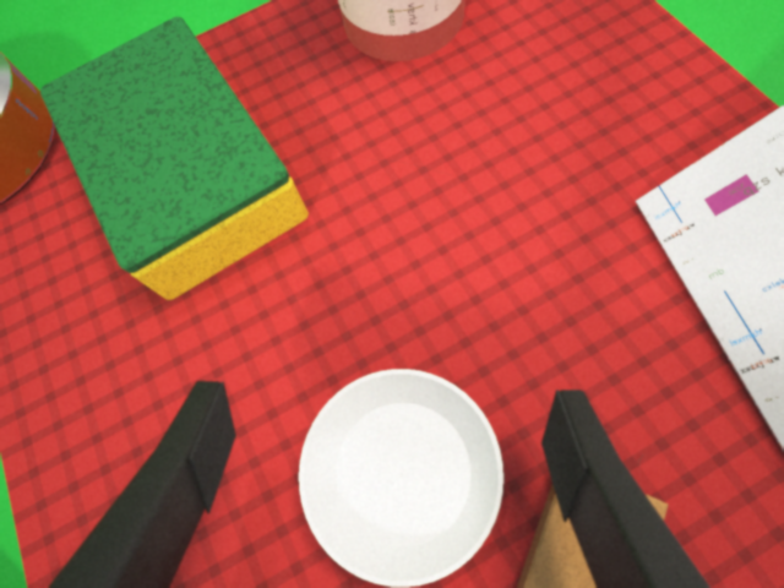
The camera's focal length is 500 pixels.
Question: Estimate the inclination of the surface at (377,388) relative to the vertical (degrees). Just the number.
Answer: 36

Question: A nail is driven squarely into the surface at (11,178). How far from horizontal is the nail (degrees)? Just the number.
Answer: 0

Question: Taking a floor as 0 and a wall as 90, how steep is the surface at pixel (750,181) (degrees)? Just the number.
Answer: 44

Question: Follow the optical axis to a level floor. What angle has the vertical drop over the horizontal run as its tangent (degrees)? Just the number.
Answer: 67

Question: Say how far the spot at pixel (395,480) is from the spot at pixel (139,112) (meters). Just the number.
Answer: 0.175

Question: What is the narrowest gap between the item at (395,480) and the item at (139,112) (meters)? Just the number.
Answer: 0.075

